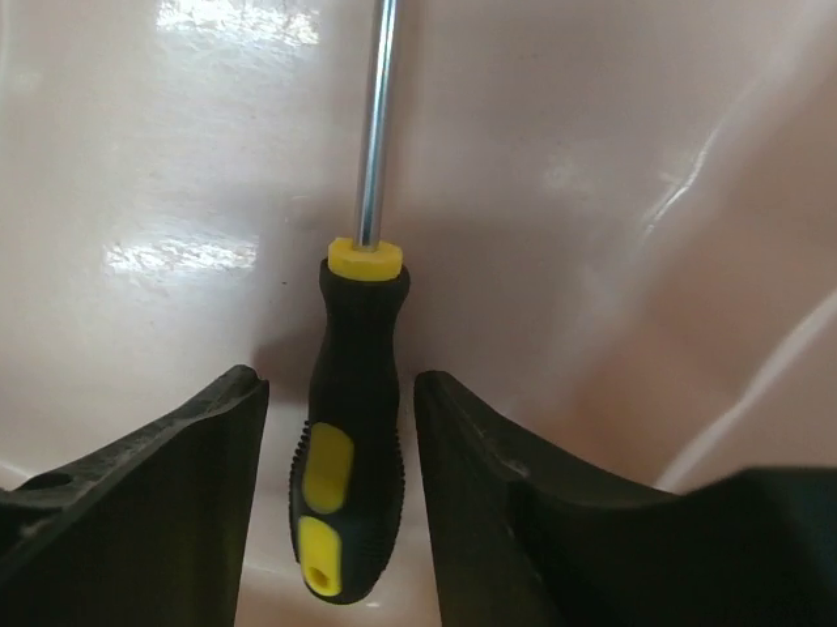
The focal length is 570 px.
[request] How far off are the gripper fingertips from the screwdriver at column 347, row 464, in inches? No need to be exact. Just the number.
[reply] 1
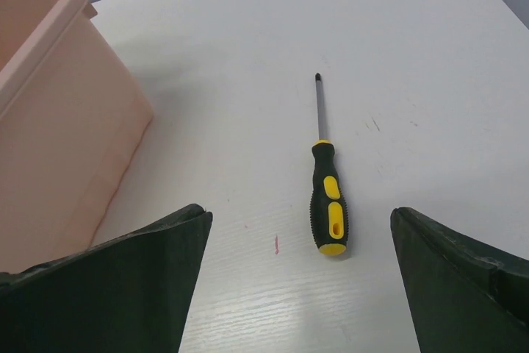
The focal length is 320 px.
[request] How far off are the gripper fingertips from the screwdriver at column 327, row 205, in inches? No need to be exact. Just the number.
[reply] 3
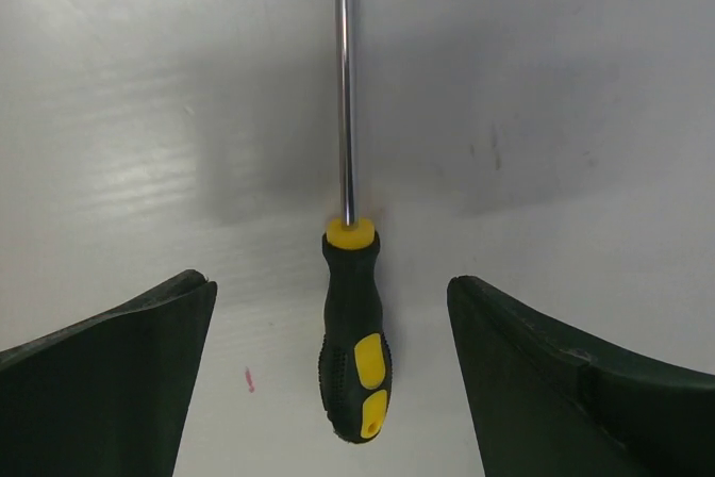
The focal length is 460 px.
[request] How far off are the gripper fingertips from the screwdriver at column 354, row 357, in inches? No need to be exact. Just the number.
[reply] 2
